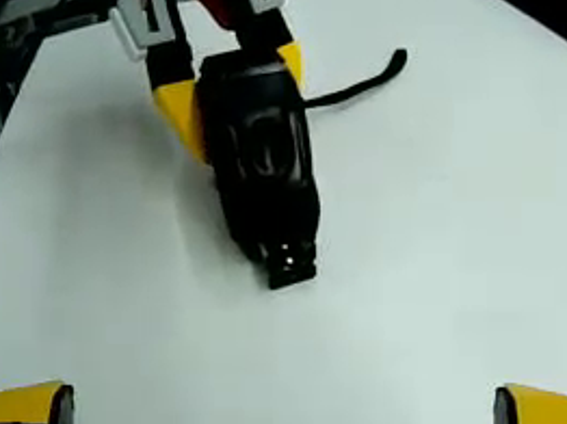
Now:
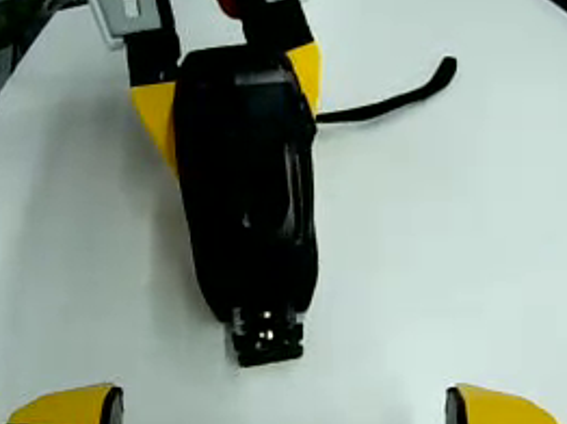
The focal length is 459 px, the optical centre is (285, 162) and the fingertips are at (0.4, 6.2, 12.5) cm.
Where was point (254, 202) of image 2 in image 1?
[273, 152]
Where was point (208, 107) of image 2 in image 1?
[228, 93]
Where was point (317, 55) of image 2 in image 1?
[297, 52]
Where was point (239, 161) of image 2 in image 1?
[256, 127]
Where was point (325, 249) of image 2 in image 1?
[321, 201]
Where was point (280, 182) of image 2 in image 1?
[289, 141]
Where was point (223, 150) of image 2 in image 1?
[243, 120]
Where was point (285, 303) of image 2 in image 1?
[298, 235]
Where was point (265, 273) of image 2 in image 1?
[282, 211]
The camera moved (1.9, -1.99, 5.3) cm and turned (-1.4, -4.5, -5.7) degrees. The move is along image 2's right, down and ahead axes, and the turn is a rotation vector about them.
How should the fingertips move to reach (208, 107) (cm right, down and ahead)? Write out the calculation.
Same point in image 1: (228, 93)
Lens distortion: small
Corrected for the turn = (228, 93) rotated by (1.4, 4.5, 5.7) degrees = (272, 78)
Parallax in x = 272 - 208 = 64 px
Pixels from centre = 272 - 285 = -13 px
Depth = (focal length × move right - pixels from centre × move ahead) / parallax = (459 × 1.9 - (-13) × 5.3) / 64 = (872.1 - (-68.9)) / 64 = 941 / 64 = 14.7 cm
Right of the camera = (x - centre x) × depth / focal length = (208 - 285) × 14.7 / 459 = -2.5 cm
Down from the camera = (y - centre y) × depth / focal length = (107 - 162) × 14.7 / 459 = -1.8 cm
Offset = (right, down, depth) - fingertips = (-2.5, -1.8, 14.7) - (0.4, 6.2, 12.5) = (-2.9, -8.0, 2.2) cm
Is that point where the fingertips would close? no
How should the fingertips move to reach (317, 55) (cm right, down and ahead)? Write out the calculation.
Same point in image 1: (297, 52)
Lens distortion: small
Corrected for the turn = (297, 52) rotated by (1.4, 4.5, 5.7) degrees = (345, 43)
Parallax in x = 345 - 317 = 28 px
Pixels from centre = 345 - 285 = 60 px
Depth = (focal length × move right - pixels from centre × move ahead) / parallax = (459 × 1.9 - 60 × 5.3) / 28 = (872.1 - 318) / 28 = 554.1 / 28 = 19.8 cm
Right of the camera = (x - centre x) × depth / focal length = (317 - 285) × 19.8 / 459 = 1.4 cm
Down from the camera = (y - centre y) × depth / focal length = (55 - 162) × 19.8 / 459 = -4.6 cm
Offset = (right, down, depth) - fingertips = (1.4, -4.6, 19.8) - (0.4, 6.2, 12.5) = (1.0, -10.8, 7.3) cm
Is that point where the fingertips would close? no
